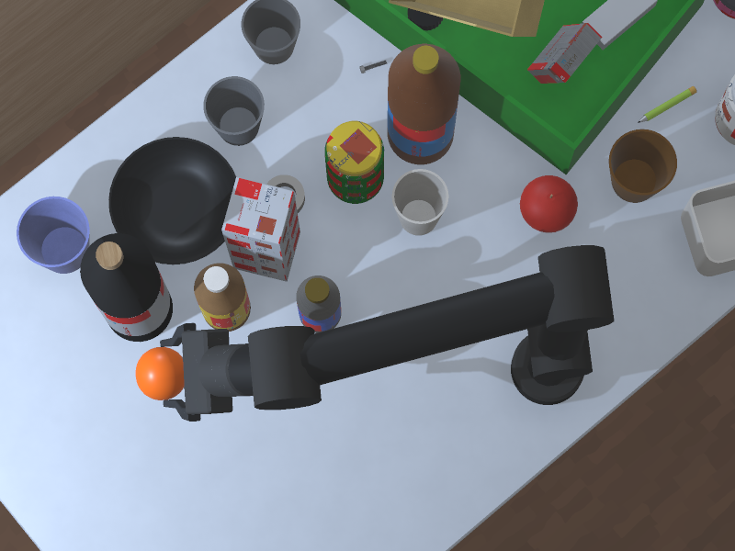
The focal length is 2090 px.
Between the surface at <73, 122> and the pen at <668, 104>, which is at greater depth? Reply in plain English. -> The surface at <73, 122> is more distant.
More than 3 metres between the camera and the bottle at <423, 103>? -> No
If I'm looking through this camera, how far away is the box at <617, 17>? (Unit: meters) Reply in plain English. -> Roughly 2.76 metres from the viewpoint.
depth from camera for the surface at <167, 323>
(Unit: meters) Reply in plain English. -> It's 2.69 metres away.
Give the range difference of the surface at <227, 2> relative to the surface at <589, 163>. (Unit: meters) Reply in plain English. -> The surface at <227, 2> is 0.86 metres farther back.
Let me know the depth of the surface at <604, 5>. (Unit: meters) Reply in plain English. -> 2.76 metres, roughly.
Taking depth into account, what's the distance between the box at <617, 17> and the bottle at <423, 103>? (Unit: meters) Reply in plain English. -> It comes to 0.39 metres.
